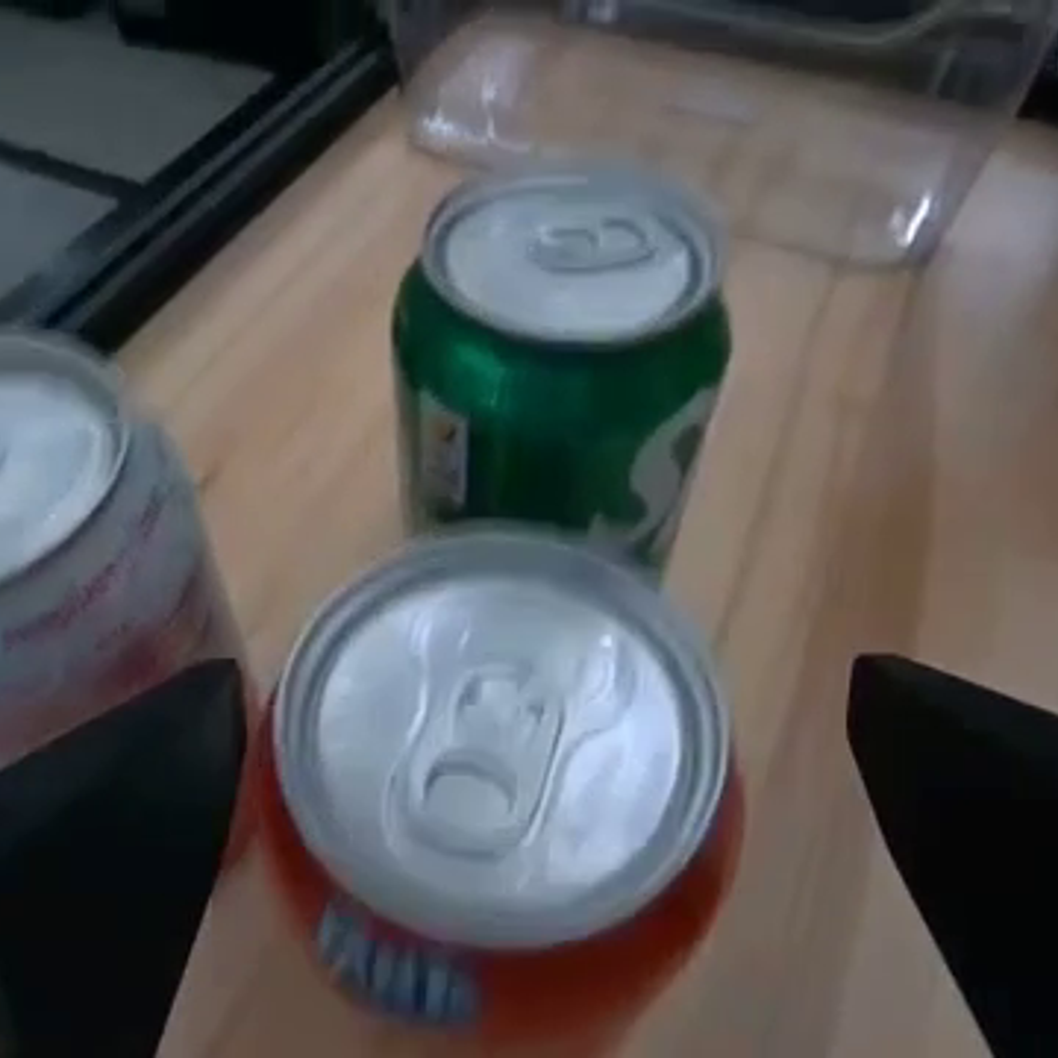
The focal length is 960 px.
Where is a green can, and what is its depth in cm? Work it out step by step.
Location: (559, 312)
Edges: (394, 330), (717, 381)
Apparent size = √((717 − 394)² + (381 − 330)²) = 327 px
Real size ≈ 5.9 cm
Depth = focal length × real size / apparent size = 960 × 5.9 / 327 = 17.3 cm
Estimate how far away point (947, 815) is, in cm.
8.8
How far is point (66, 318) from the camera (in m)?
0.324
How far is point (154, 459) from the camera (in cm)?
14.5
